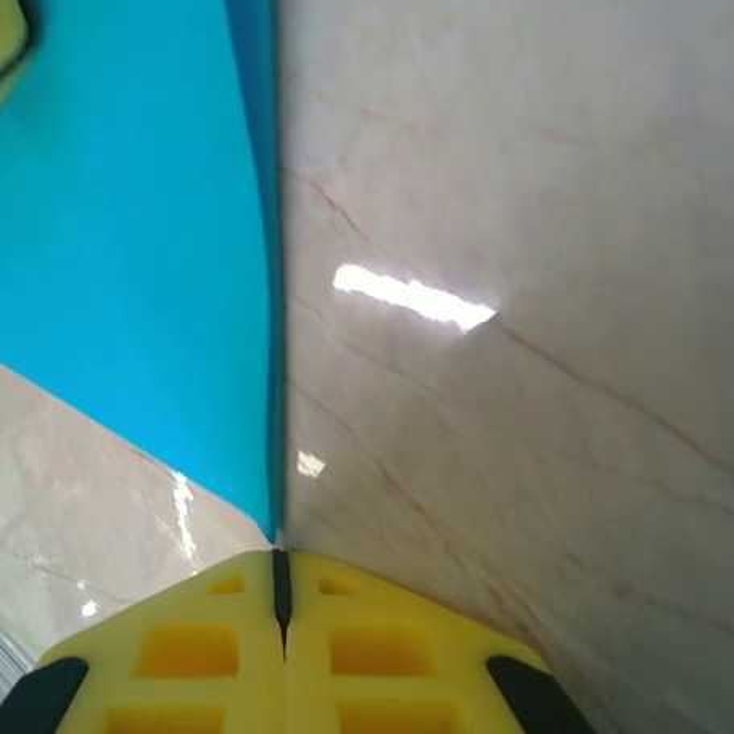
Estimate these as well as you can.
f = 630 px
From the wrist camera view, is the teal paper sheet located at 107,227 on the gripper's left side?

Yep.

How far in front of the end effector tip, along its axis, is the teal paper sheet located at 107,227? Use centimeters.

2.0cm.

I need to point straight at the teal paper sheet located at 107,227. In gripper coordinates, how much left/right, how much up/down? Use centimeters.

2.6cm to the left / 4.8cm up.

